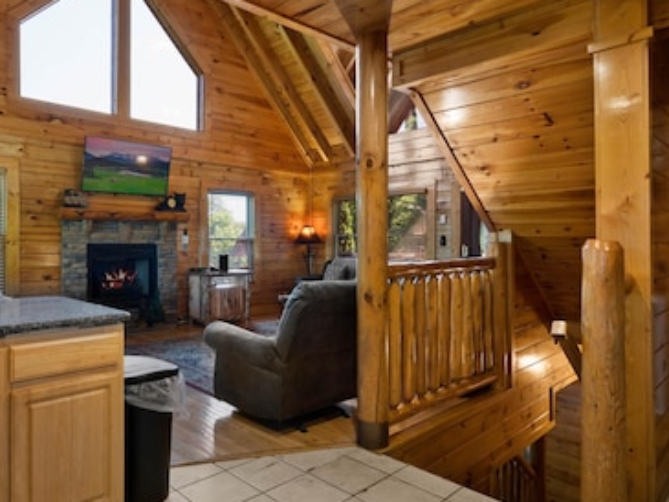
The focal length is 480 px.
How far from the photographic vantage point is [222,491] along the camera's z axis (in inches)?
88.5

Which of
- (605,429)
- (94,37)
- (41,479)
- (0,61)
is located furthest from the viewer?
(94,37)

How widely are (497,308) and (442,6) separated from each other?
7.23ft

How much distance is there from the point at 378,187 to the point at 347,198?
18.0ft

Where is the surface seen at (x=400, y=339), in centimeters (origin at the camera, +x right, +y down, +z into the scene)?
(37, 53, 293)

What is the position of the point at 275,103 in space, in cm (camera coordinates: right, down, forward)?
(-101, -243, 783)

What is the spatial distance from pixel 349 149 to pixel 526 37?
5.29 metres

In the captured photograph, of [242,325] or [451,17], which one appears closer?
[451,17]

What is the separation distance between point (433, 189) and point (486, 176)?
3286mm

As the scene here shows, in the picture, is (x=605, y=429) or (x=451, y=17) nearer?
(x=605, y=429)

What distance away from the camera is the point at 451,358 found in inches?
133

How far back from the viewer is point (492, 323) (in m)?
3.80

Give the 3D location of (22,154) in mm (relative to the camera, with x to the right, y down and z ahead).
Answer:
(-3702, -1142, 5255)

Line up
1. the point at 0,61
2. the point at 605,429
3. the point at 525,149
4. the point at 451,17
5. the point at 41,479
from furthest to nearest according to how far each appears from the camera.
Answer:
the point at 0,61, the point at 525,149, the point at 451,17, the point at 605,429, the point at 41,479

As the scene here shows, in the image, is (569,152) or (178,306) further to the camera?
(178,306)

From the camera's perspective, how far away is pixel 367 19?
107 inches

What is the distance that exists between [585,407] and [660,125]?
142cm

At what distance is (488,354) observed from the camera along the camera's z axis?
3.75m

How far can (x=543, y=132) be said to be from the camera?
10.3 feet

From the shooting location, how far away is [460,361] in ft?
11.4

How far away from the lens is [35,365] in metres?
1.64

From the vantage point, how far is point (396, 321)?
2908 mm

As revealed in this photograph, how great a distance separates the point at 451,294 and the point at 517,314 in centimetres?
130
